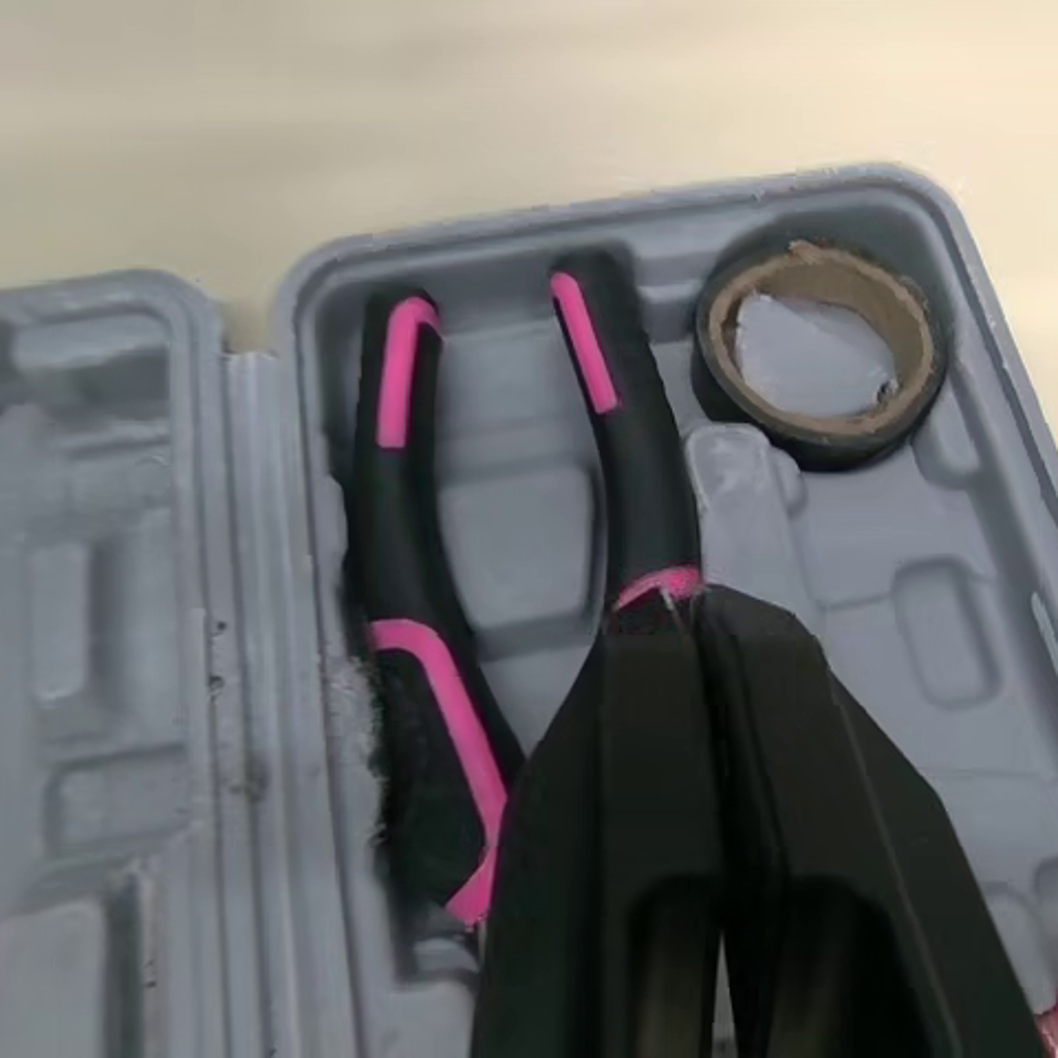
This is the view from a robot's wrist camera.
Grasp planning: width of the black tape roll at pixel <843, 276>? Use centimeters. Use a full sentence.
The true width of the black tape roll at pixel <843, 276> is 4.4cm.

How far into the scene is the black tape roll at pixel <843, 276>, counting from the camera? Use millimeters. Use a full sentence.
The depth of the black tape roll at pixel <843, 276> is 156mm.

